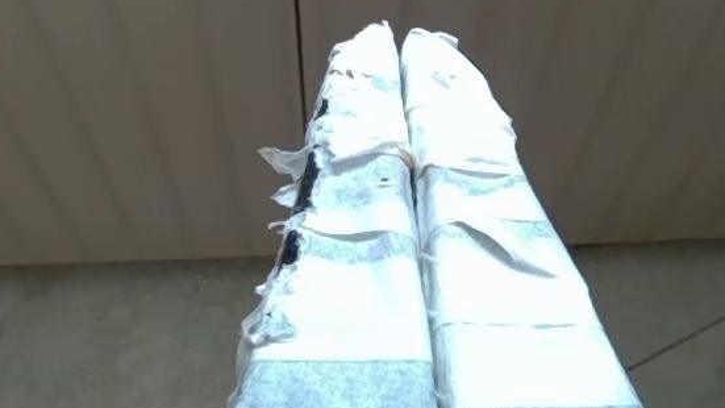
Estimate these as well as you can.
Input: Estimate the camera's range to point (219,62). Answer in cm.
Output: Around 51.2cm.
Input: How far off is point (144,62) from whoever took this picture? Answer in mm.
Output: Maybe 508mm.
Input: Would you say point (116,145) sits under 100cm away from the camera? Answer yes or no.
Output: Yes.
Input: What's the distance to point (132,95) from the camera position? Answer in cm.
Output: Estimated at 53.6cm.
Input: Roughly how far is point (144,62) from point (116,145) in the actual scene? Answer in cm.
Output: Roughly 10.2cm.
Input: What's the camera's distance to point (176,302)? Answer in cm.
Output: Somewhere near 80.7cm.
